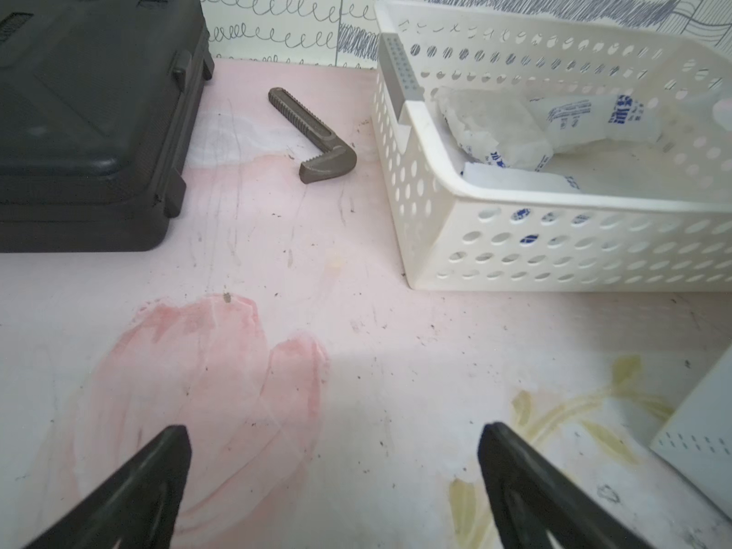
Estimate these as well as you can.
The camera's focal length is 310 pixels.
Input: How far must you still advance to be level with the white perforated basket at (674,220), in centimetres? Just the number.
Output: 7.3
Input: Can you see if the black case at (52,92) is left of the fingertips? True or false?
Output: True.
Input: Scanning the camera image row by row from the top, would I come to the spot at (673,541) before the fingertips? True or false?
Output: False.
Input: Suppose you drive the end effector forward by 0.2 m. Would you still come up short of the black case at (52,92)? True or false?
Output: False.
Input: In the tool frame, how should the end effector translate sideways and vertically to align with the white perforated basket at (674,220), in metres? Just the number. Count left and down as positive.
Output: -0.157, -0.042
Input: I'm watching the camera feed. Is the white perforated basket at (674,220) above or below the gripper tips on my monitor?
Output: Above.
